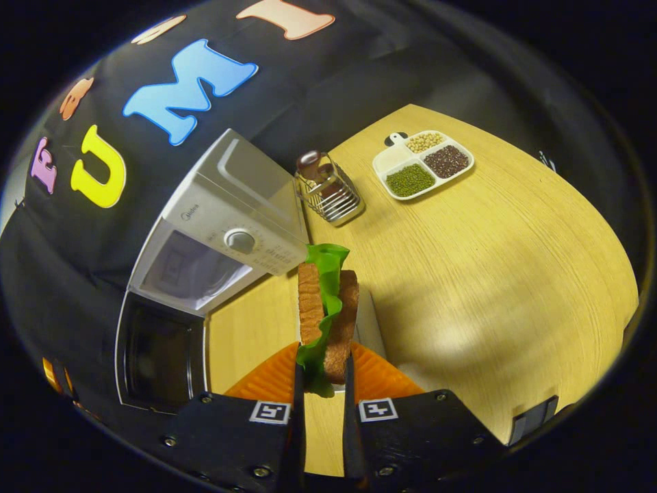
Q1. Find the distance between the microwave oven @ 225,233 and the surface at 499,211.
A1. 36.8cm

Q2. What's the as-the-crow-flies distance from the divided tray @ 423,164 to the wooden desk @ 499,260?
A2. 20.0cm

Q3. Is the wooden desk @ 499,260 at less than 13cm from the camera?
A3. No

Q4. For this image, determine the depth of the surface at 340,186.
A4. 31.8cm

